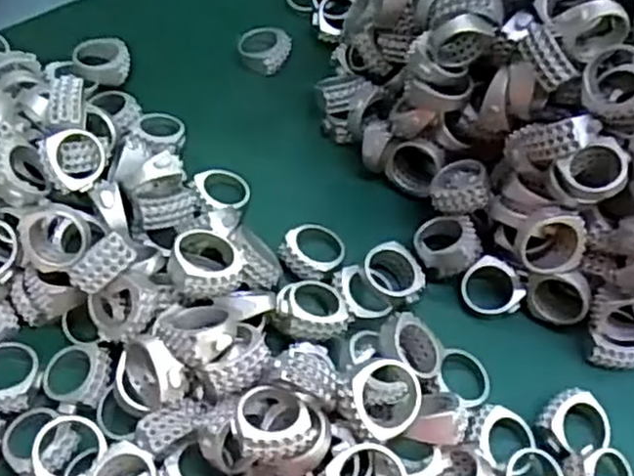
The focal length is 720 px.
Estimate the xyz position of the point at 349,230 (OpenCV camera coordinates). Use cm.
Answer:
(1.3, -0.3, 29.0)

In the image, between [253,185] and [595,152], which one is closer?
[595,152]

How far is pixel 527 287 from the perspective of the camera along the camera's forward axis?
0.899 ft

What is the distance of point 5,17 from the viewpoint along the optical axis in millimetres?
325

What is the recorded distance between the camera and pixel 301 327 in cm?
24.8

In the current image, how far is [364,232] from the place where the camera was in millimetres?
290

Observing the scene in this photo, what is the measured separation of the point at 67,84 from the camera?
0.27 meters

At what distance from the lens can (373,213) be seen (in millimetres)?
298

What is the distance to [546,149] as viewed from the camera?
258 millimetres

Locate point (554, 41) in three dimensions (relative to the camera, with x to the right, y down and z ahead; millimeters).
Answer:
(81, -67, 247)

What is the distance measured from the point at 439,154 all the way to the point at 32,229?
155 millimetres

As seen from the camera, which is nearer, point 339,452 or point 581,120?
point 339,452

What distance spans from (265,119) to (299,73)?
0.03 metres

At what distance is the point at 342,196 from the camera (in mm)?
300

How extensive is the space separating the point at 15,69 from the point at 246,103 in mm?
97

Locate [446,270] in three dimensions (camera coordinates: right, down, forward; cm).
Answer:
(5.0, 1.2, 28.0)

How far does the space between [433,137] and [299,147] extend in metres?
0.06

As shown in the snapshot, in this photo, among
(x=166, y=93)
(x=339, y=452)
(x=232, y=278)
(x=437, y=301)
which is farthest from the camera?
(x=166, y=93)

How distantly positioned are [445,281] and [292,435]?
0.10 m

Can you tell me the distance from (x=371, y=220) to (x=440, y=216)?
0.03 meters

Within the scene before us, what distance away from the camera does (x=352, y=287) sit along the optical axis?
27.1 centimetres

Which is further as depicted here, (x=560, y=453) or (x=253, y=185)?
(x=253, y=185)

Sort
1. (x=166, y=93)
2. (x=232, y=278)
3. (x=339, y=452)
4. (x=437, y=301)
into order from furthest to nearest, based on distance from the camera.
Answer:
(x=166, y=93)
(x=437, y=301)
(x=232, y=278)
(x=339, y=452)
